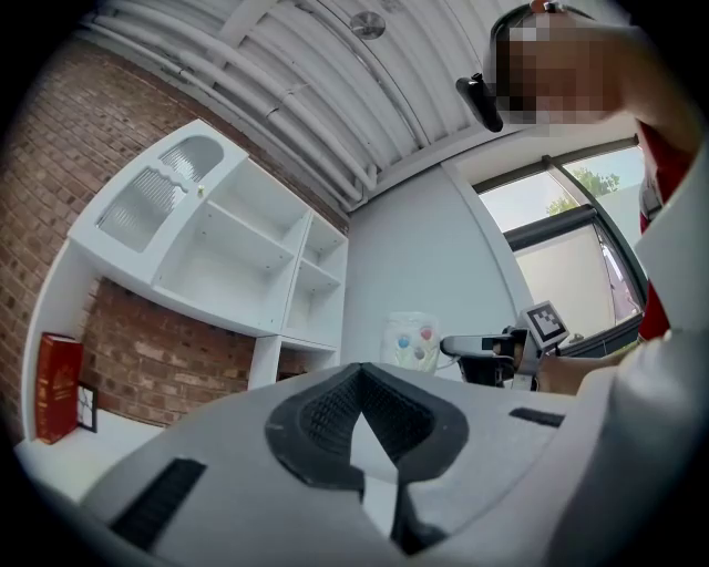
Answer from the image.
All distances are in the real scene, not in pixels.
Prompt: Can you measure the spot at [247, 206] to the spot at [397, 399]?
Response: 102.2 cm.

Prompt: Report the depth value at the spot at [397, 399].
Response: 7.2 cm.

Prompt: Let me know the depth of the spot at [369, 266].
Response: 132.8 cm.

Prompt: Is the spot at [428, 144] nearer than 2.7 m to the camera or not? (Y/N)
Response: Y.

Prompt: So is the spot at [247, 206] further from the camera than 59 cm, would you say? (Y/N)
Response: Y.

